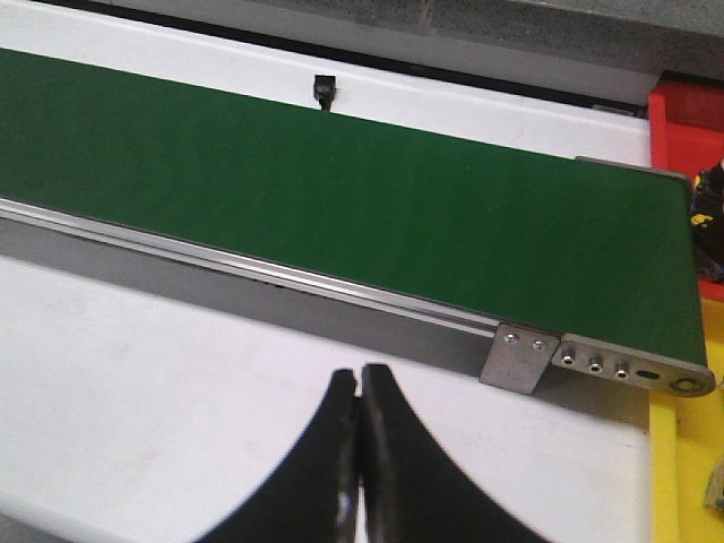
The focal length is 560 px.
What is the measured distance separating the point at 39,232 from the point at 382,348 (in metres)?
0.284

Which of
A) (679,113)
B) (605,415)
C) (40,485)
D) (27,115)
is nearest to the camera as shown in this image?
(40,485)

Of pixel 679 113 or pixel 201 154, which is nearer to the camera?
pixel 201 154

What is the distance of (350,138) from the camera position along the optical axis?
1.333 feet

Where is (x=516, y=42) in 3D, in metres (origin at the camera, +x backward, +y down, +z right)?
(-0.518, -0.200, 0.146)

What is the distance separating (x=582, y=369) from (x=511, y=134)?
0.910ft

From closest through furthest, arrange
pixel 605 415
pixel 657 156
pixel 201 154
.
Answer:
pixel 605 415 → pixel 201 154 → pixel 657 156

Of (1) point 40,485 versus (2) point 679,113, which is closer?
(1) point 40,485

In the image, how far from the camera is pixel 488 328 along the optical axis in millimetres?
319

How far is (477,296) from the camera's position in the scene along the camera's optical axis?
12.65 inches

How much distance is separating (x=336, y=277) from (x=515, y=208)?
13.0 cm

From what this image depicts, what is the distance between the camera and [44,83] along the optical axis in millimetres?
445

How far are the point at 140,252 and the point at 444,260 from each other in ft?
0.641

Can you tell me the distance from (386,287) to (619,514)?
0.594ft

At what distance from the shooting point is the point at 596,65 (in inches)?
20.34

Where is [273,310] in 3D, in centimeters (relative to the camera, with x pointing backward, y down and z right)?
(-39.0, 3.6, -6.0)

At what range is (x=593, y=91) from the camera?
541 millimetres

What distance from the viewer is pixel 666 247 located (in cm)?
34.8

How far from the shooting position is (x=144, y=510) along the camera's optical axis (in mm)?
313

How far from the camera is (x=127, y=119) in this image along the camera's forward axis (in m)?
0.417

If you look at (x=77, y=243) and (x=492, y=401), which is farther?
(x=77, y=243)

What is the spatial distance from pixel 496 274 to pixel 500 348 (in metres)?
0.044

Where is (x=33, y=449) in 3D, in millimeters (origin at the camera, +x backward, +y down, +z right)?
(-333, 113, -193)
